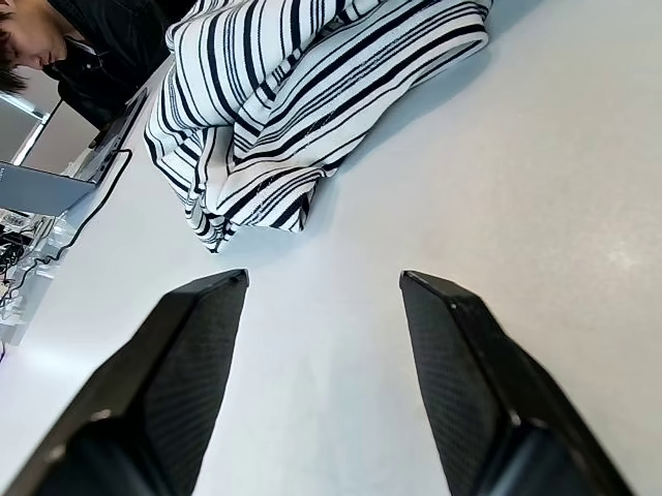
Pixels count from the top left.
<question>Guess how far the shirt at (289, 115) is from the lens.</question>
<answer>0.195 metres</answer>
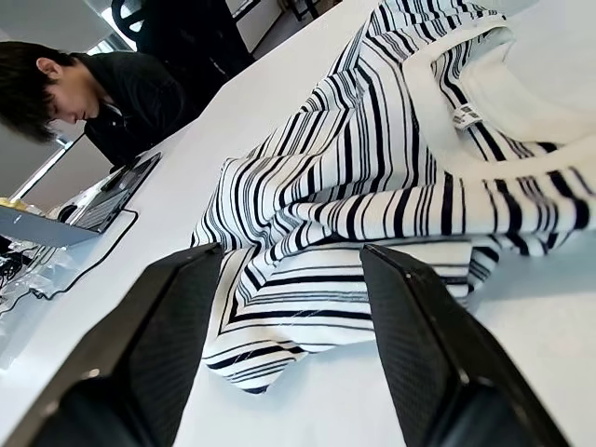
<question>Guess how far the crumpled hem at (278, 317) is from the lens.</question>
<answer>0.159 metres</answer>
